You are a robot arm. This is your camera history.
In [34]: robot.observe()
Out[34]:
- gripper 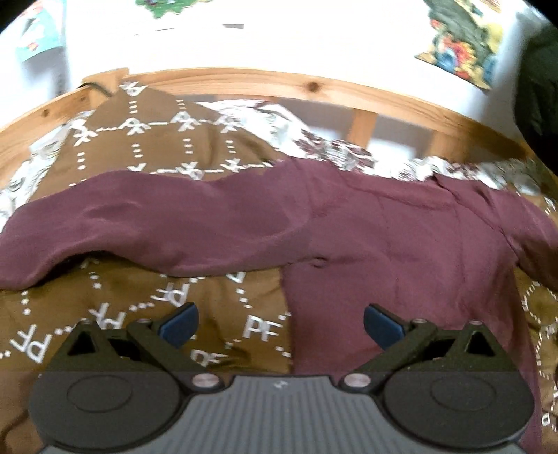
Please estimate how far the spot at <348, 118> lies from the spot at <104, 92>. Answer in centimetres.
Approx. 48.7 cm
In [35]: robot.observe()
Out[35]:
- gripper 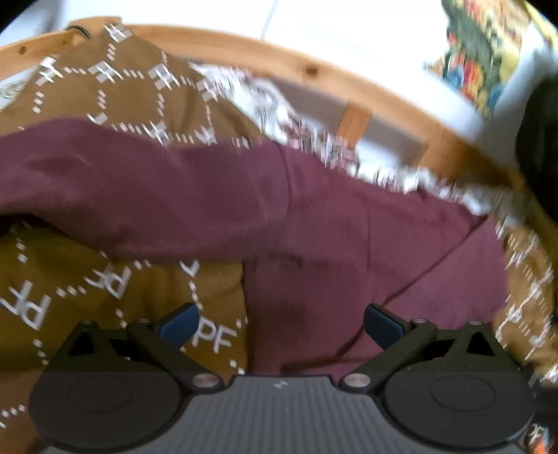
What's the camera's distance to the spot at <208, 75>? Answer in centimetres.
Approx. 30.8 cm
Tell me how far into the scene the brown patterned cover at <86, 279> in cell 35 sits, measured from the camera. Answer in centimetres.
Approx. 14.5 cm
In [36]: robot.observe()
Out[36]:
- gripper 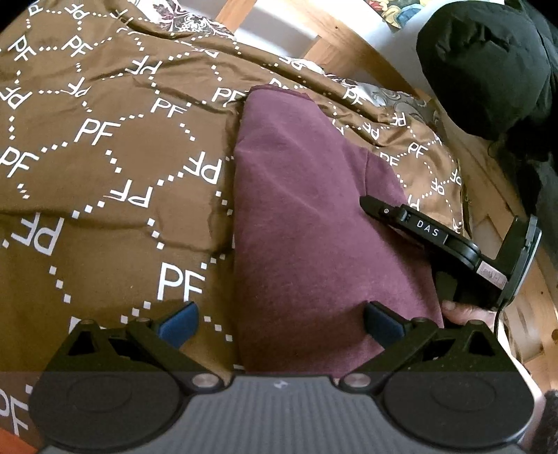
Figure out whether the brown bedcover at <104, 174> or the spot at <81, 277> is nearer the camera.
The spot at <81, 277>
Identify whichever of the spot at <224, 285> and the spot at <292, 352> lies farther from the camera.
The spot at <224, 285>
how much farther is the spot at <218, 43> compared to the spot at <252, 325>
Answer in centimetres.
Approx. 10.3 cm
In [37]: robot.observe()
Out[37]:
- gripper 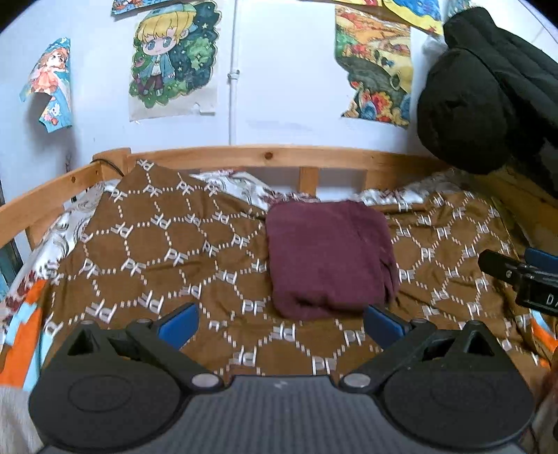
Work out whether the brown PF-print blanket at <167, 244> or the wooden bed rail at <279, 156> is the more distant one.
The wooden bed rail
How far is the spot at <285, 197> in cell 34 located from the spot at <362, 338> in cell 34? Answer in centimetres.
Approx. 18.6 cm
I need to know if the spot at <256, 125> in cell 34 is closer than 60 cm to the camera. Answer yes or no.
Yes
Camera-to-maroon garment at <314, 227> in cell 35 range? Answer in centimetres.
Approx. 25.3 cm
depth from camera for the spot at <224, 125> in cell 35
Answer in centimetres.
Approx. 30.0 cm
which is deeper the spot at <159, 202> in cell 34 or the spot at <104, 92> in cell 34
The spot at <104, 92> in cell 34
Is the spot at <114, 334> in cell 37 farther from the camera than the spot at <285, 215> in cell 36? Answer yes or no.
No
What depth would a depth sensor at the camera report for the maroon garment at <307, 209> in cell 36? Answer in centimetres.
Approx. 16.7 cm
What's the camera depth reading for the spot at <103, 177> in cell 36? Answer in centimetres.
Approx. 13.9 cm
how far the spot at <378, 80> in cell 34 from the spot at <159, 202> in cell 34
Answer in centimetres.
Approx. 46.9 cm
